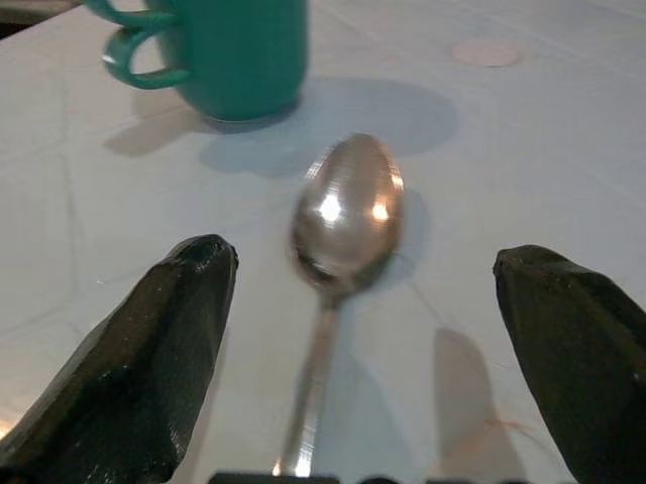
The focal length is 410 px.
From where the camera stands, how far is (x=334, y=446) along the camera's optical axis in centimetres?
11.0

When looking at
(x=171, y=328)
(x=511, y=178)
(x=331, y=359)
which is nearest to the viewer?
(x=171, y=328)

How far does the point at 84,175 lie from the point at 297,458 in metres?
0.166

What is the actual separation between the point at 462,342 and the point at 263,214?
0.094m

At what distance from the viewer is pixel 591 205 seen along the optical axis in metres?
0.181

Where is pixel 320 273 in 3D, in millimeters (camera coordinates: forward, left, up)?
(151, 1, -14)

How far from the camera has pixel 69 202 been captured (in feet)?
0.606

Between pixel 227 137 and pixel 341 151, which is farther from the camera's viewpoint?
pixel 227 137

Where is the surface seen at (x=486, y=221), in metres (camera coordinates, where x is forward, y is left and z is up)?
(0.173, -0.069, 0.006)

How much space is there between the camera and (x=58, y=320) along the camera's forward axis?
14.0 cm

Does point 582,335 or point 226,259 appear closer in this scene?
point 582,335

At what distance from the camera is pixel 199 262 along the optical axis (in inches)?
3.18

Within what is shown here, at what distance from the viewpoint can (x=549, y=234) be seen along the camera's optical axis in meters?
0.168

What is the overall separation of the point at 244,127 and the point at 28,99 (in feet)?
0.474

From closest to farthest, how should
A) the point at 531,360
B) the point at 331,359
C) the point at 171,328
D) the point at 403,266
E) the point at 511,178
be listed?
the point at 171,328, the point at 531,360, the point at 331,359, the point at 403,266, the point at 511,178

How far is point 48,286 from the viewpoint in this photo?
150 millimetres

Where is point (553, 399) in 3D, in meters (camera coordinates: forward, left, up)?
(0.080, -0.045, -0.032)

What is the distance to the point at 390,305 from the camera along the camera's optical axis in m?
0.143

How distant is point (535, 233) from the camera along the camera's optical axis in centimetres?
16.8

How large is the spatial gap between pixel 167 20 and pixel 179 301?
0.500 feet

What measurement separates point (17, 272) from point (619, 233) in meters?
0.238

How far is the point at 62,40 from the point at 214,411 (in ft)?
1.143

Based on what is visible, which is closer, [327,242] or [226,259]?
[226,259]
